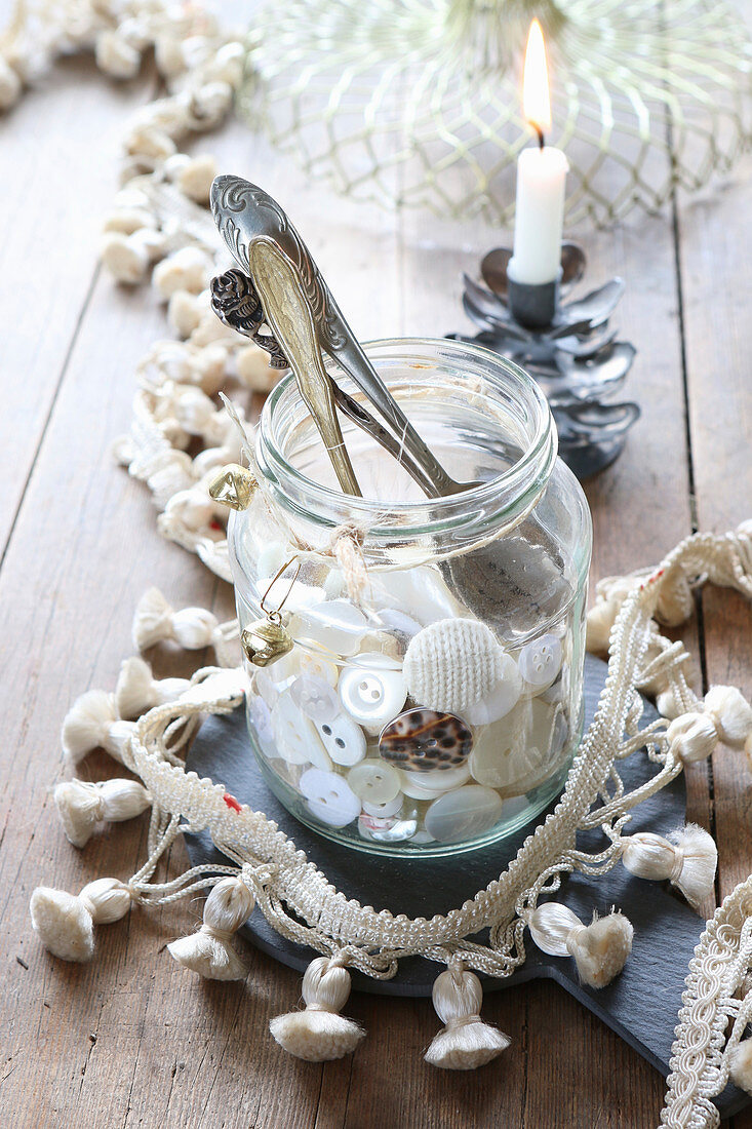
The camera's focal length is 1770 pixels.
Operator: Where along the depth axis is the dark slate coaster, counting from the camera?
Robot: About 0.465 meters.
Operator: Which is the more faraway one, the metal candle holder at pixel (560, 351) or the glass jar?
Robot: The metal candle holder.
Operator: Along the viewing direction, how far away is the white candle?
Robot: About 0.561 meters.
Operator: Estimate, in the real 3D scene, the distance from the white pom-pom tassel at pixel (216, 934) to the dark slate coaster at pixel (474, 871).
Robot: About 0.069 meters.
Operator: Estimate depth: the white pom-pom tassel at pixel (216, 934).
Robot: About 0.452 meters.
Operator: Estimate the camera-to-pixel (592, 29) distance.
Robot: About 0.757 meters.
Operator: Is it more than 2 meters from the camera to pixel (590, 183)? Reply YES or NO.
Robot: NO.
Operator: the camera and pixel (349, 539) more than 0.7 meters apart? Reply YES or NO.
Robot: NO.
